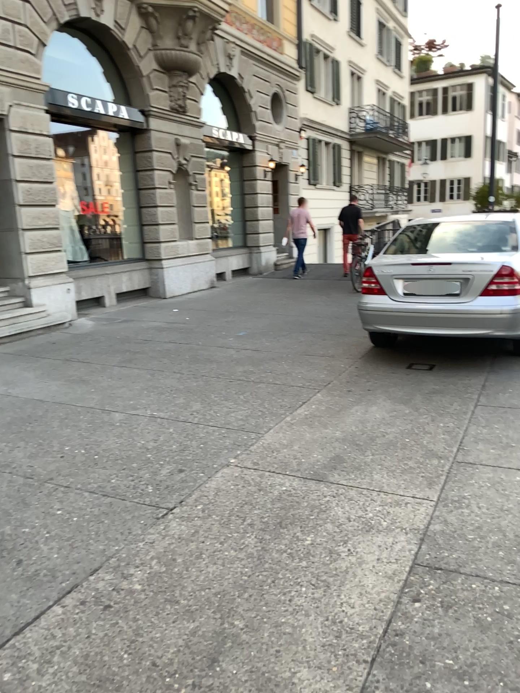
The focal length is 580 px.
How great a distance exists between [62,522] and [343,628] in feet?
5.03

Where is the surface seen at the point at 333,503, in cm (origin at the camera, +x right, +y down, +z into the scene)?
(37, 82, 296)

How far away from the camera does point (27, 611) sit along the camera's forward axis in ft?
7.36

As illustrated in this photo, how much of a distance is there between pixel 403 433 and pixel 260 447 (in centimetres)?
98

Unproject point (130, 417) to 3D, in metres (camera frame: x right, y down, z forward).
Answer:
(-0.99, 0.55, 4.36)

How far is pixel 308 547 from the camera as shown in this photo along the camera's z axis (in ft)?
8.50

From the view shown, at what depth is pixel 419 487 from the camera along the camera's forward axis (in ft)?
10.1

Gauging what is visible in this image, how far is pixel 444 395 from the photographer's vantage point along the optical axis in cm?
459

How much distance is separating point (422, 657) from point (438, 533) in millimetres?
778

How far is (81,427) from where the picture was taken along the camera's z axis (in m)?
4.16

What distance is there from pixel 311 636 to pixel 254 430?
204cm

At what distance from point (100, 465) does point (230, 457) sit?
0.80 meters

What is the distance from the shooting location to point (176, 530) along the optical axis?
2.77m

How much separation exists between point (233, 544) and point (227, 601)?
39 cm

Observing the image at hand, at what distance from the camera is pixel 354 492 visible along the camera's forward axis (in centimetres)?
307

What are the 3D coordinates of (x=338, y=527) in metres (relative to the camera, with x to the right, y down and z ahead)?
(0.37, 0.87, 2.73)

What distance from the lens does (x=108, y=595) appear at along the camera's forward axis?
2.32 m

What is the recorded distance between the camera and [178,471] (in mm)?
3430
